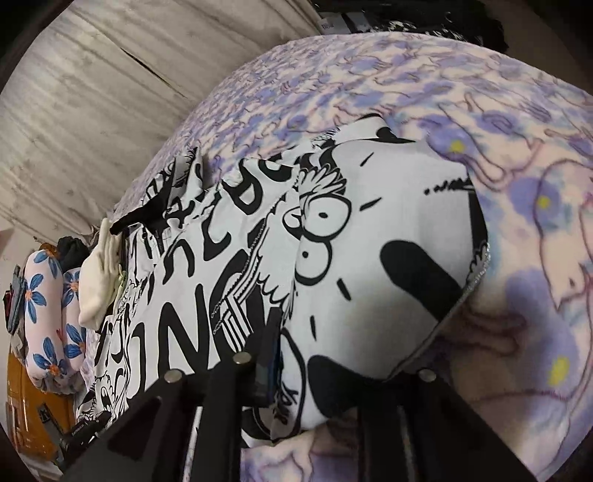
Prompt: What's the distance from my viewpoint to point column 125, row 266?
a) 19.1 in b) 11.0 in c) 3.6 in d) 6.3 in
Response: a

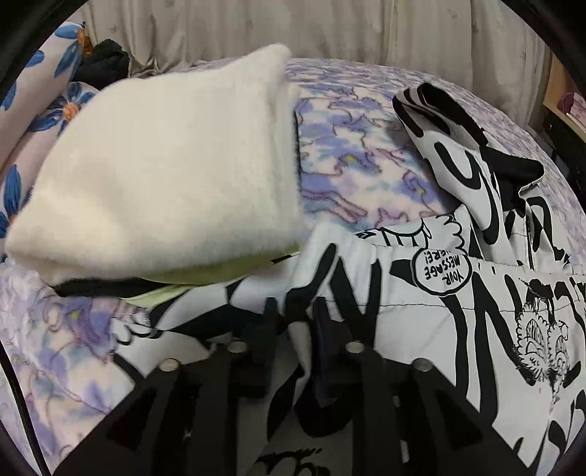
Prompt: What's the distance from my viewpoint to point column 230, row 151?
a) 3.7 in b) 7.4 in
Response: a

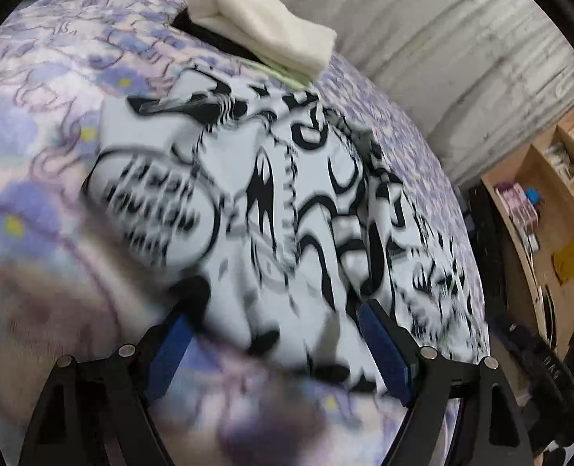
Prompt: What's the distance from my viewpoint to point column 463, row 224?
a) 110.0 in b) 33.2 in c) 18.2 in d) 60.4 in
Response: b

